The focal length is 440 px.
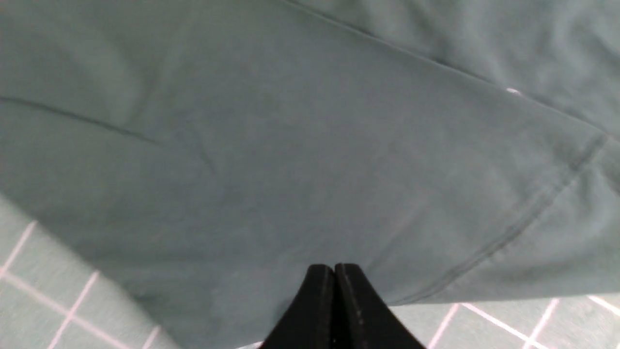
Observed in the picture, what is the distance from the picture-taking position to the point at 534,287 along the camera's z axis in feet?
0.845

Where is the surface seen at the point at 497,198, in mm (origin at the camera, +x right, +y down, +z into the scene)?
(103, 9, 256)

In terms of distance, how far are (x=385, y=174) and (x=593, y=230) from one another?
12.4 cm

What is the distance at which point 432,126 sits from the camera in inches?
10.03

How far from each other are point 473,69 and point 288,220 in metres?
0.138

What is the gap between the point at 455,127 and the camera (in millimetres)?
255

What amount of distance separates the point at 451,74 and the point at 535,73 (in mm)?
48

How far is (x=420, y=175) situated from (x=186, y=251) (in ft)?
0.471

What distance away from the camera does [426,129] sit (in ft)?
0.837

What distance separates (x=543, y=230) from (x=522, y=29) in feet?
0.381

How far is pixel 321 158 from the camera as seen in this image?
25.6cm

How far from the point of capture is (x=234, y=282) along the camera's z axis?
258 millimetres

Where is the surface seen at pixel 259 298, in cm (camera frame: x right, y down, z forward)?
(-3.5, 6.8, 25.9)

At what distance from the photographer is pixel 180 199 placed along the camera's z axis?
0.846 ft

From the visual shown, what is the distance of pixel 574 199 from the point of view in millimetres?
255

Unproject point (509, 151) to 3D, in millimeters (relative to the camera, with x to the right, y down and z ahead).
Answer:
(110, -18, 255)

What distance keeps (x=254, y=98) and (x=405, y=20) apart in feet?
0.321

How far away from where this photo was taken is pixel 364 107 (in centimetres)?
25.5
